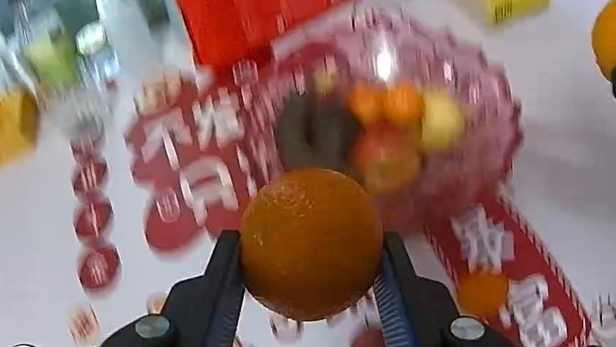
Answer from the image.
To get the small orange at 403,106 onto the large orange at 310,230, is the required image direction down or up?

Down.

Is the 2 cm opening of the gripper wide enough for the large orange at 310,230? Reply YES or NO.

NO.

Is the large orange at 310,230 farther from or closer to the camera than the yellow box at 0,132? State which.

Closer.

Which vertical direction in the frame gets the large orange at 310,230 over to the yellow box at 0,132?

Up.

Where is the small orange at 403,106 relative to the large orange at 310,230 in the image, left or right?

Right.

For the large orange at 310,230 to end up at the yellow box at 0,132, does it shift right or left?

Left.

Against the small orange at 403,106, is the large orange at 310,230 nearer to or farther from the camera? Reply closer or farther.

Closer.

